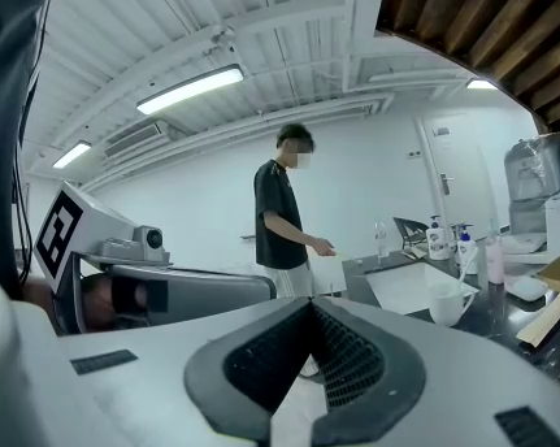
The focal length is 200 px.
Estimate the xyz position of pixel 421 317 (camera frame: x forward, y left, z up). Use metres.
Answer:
(0.386, -0.335, -0.242)

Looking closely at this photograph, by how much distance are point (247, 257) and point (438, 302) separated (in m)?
2.703

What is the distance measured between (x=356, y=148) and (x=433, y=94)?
1544 millimetres

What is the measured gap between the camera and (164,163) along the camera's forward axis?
3.245m

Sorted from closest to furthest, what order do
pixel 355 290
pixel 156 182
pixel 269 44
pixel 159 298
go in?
pixel 159 298, pixel 355 290, pixel 269 44, pixel 156 182

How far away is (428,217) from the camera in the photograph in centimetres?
228.6

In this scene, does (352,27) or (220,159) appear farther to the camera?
(220,159)

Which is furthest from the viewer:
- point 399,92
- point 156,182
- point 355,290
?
point 156,182

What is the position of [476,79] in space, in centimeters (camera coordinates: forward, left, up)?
(141.2, -258.3, 191.0)

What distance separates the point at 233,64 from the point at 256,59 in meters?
0.446

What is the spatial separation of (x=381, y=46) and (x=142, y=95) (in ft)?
8.890

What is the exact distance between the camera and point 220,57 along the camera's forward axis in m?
1.589

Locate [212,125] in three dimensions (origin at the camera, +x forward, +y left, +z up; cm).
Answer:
(283.9, 110.2, 150.7)

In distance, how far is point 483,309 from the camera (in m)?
0.296

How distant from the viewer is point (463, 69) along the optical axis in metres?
1.389

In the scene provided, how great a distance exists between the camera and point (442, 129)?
216.9 cm

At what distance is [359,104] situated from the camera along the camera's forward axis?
7.132ft

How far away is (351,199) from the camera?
2.545 meters

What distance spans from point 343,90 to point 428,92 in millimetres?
1589

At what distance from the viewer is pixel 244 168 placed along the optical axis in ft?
9.451

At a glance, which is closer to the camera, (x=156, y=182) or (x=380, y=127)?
(x=380, y=127)

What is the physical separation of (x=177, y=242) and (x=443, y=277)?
349.4 centimetres

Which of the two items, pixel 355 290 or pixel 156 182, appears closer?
pixel 355 290
